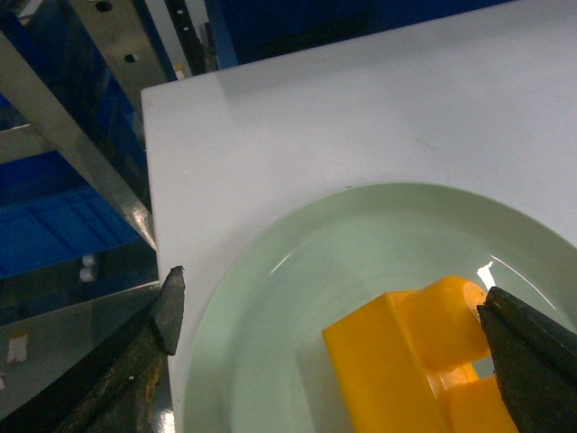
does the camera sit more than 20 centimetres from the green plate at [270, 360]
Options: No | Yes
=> No
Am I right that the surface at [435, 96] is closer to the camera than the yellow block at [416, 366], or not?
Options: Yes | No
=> No
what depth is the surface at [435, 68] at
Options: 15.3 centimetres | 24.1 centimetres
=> 24.1 centimetres
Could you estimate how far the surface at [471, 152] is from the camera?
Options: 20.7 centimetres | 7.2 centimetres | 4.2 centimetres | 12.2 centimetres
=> 20.7 centimetres
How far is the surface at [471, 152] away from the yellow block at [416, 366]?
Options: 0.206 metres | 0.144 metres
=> 0.144 metres
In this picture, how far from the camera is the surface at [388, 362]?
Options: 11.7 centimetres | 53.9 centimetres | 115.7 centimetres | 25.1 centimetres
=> 11.7 centimetres
